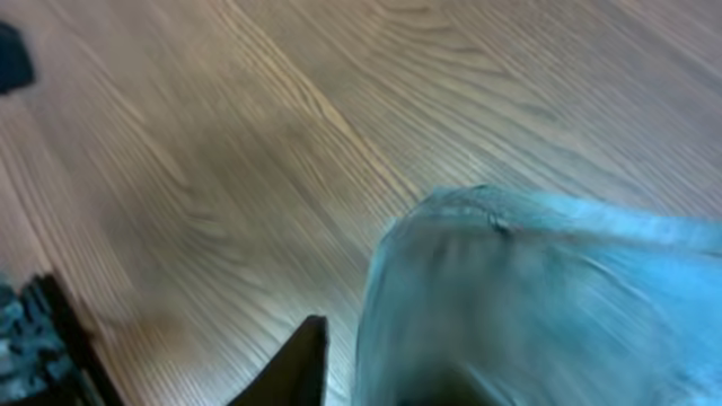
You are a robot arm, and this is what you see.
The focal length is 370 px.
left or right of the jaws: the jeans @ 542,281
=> From what I can see, right.
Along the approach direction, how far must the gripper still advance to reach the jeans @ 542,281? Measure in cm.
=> Roughly 15.4 centimeters.
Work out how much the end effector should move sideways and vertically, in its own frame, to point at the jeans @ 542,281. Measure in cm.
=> You'd move 13.8 centimeters to the right and 9.7 centimeters down.
